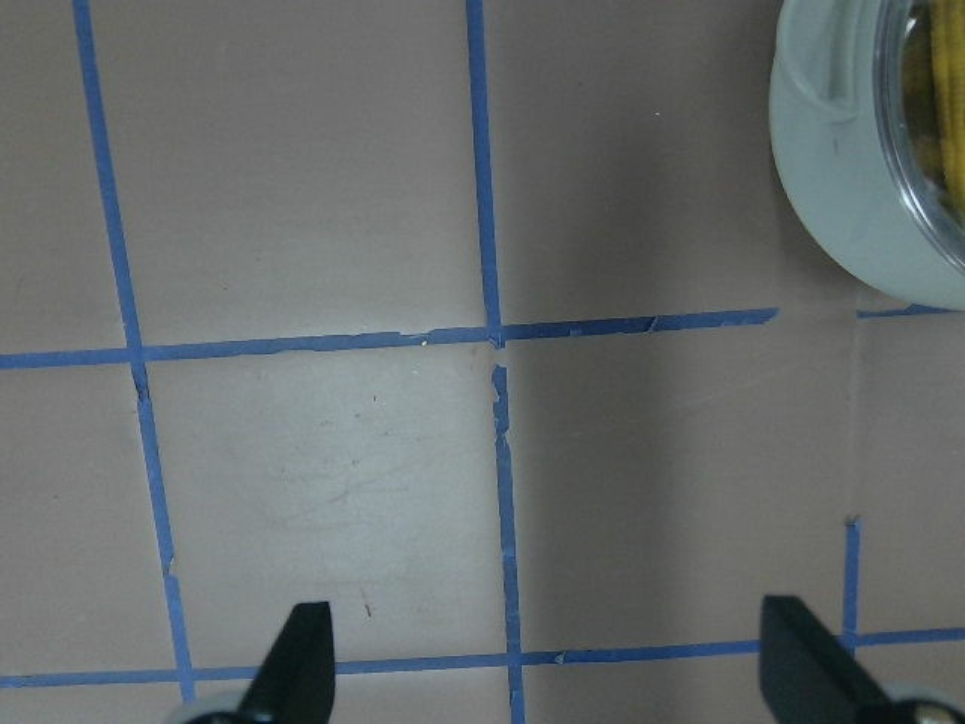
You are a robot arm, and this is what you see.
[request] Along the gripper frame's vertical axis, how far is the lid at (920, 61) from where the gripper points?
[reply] up: 0.193 meters
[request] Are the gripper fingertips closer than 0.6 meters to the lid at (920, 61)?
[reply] yes
